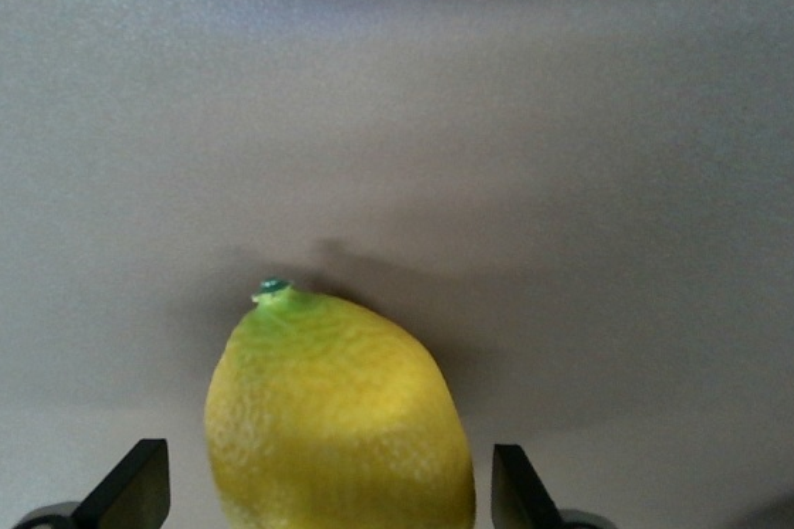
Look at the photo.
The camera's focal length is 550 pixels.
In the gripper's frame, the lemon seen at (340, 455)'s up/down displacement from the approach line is 0.028m up.
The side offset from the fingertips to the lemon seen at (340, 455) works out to 0.005m right.
